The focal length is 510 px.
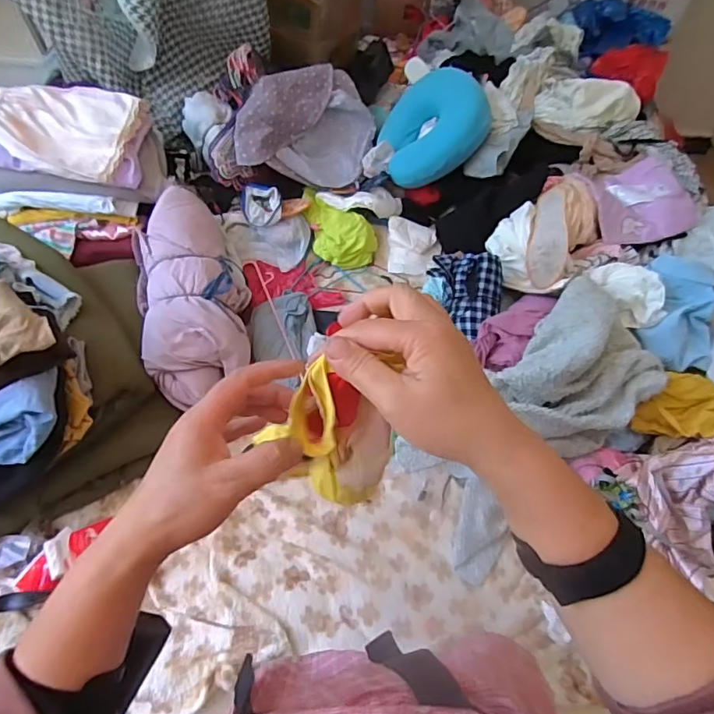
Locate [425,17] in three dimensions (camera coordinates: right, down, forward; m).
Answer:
(0.199, -0.991, 1.437)

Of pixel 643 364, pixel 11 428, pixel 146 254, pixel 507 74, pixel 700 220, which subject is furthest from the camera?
pixel 507 74

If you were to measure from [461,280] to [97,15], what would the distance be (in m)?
0.968

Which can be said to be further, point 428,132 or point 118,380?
point 428,132

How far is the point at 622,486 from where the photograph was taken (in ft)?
2.715

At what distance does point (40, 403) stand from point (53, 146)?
23.93 inches

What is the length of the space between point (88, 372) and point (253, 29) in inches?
34.68

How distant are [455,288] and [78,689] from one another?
0.814 metres

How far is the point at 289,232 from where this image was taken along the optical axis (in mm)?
1124

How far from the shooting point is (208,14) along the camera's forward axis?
1.110 m

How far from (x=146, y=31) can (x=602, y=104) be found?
101.4cm

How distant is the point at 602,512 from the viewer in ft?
0.992

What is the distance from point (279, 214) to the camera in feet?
3.667

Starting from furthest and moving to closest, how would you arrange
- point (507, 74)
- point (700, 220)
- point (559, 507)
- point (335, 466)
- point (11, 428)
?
point (507, 74) → point (700, 220) → point (11, 428) → point (335, 466) → point (559, 507)

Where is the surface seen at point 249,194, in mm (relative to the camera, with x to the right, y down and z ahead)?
(-237, -359, 1112)

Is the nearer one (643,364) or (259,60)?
(643,364)

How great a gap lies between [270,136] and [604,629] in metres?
1.091

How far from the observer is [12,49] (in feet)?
5.123

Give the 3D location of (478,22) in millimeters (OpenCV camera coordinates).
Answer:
(331, -913, 1344)

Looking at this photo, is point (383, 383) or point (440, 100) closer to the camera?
point (383, 383)

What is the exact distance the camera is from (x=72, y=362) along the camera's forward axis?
0.780 metres

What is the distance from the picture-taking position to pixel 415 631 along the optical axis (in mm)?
781

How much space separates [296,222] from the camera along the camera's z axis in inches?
44.48
